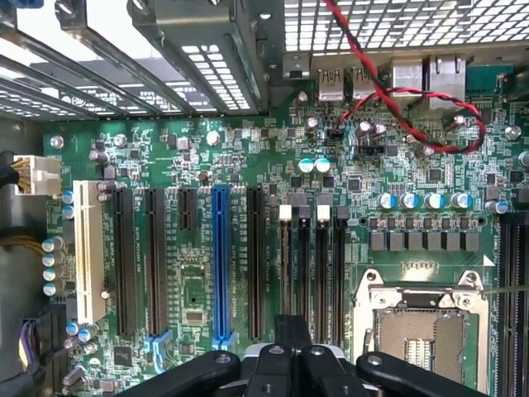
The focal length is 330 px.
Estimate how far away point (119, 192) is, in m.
0.195
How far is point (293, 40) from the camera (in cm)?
14.2
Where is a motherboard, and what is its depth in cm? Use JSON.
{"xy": [197, 229], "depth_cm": 20.1}
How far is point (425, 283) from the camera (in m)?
0.190
